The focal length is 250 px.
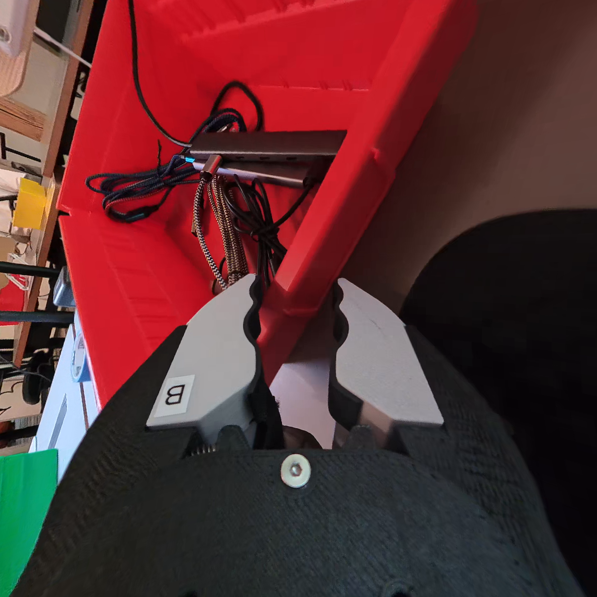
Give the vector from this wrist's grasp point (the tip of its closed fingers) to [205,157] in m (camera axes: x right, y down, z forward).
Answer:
(-0.072, -0.106, 0.041)

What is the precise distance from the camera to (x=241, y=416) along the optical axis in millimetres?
64

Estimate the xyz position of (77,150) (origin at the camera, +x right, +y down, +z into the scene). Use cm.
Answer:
(-22.1, -14.9, 25.1)

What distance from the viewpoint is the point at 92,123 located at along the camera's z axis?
246 mm

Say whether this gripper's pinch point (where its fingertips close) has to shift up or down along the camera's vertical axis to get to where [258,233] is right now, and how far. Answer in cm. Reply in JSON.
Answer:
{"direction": "up", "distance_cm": 3.7}

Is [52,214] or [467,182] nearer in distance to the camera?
[467,182]

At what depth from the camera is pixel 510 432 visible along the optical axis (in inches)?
3.42

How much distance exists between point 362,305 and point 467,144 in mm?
98

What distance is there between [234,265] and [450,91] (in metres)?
0.158

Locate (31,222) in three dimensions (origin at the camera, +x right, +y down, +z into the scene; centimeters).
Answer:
(-149.1, -42.2, 139.8)

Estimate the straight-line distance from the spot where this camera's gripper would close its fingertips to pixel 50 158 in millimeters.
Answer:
1701

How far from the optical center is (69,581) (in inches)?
1.46

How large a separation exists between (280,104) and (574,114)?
7.33 inches

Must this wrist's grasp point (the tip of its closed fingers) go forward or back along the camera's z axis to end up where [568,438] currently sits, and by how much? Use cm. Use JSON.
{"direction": "back", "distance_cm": 7.7}

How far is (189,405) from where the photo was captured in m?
0.068

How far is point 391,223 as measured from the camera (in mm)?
143

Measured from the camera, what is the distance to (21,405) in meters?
2.962

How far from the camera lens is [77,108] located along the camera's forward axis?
1290mm

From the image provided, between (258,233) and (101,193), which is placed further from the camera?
(101,193)

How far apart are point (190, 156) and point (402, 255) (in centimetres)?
19.3

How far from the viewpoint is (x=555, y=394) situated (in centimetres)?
8.1

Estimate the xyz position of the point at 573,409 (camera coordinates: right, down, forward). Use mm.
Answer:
(86, 35, 79)

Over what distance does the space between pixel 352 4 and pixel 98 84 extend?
24.9 centimetres

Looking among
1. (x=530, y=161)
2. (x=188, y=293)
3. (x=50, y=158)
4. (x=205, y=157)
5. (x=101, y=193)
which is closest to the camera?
(x=530, y=161)

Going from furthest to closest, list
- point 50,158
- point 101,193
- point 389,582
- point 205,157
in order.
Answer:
point 50,158 → point 101,193 → point 205,157 → point 389,582

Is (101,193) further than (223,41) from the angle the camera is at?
Yes

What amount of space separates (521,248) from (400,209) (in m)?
0.063
